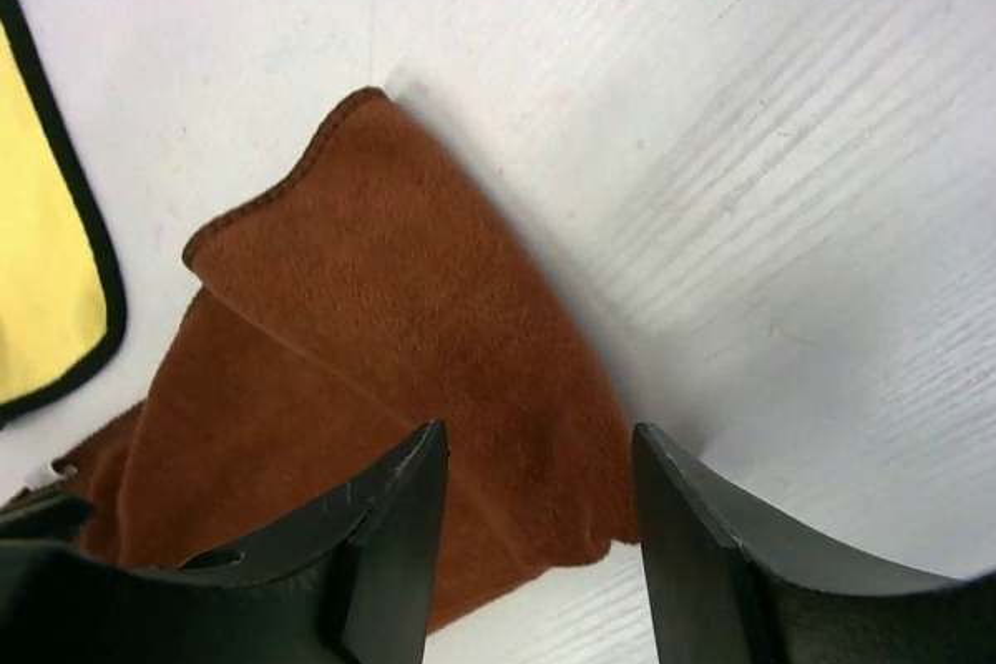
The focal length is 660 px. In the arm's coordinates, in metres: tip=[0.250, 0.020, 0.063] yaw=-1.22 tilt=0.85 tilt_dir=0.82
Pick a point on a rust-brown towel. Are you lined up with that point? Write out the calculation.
Rust-brown towel: at (371, 304)
Going straight down, the gripper lands at: (609, 403)
Error right in the picture ≈ -0.074 m
Error up in the picture ≈ 0.027 m
Picture right, in the arm's axes = (cos(yaw), sin(yaw)) = (cos(-1.22), sin(-1.22)) = (0.344, -0.939)
Picture up, in the arm's axes = (-sin(yaw), cos(yaw)) = (0.939, 0.344)
Move = error right × picture right + error up × picture up = -0.074 × (0.344, -0.939) + 0.027 × (0.939, 0.344) = (0.000, 0.079) m
Goal = tip + move = (0.250, 0.020) + (0.000, 0.079) = (0.250, 0.099) m
Distance to move = √(0.000² + 0.079²) = 0.079 m
Lined up (within 0.02 m)? 0.079 ≥ 0.02, so no
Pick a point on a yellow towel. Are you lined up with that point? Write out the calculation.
Yellow towel: at (60, 288)
Going straight down, the gripper lands at: (609, 403)
Error right in the picture ≈ -0.282 m
Error up in the picture ≈ 0.029 m
Picture right, in the arm's axes = (cos(yaw), sin(yaw)) = (cos(-1.22), sin(-1.22)) = (0.344, -0.939)
Picture up, in the arm's axes = (-sin(yaw), cos(yaw)) = (0.939, 0.344)
Move = error right × picture right + error up × picture up = -0.282 × (0.344, -0.939) + 0.029 × (0.939, 0.344) = (-0.070, 0.275) m
Goal = tip + move = (0.250, 0.020) + (-0.070, 0.275) = (0.180, 0.295) m
Distance to move = √((-0.070)² + 0.275²) = 0.284 m
Lined up (within 0.02 m)? 0.284 ≥ 0.02, so no
